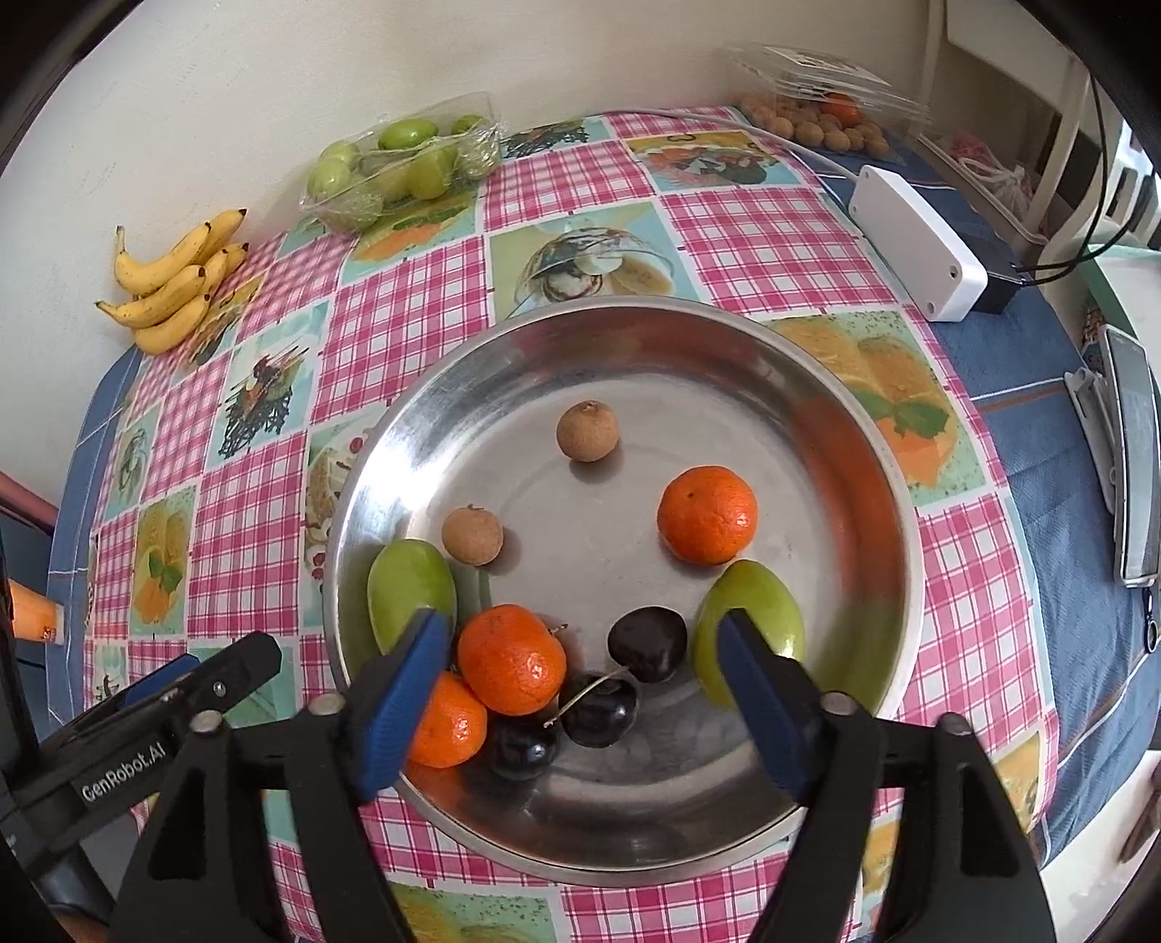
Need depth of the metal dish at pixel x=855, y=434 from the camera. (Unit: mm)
Somewhere near 148mm.
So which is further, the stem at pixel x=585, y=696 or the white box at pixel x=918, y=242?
The white box is deeper.
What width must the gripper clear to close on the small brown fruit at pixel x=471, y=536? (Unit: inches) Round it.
I'd say 1in.
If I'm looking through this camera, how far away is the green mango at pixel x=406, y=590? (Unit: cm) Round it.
Roughly 15cm from the viewpoint.
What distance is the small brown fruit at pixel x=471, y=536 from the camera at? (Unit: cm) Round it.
Roughly 17cm.
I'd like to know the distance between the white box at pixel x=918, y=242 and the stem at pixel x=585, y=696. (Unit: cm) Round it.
30cm or so.
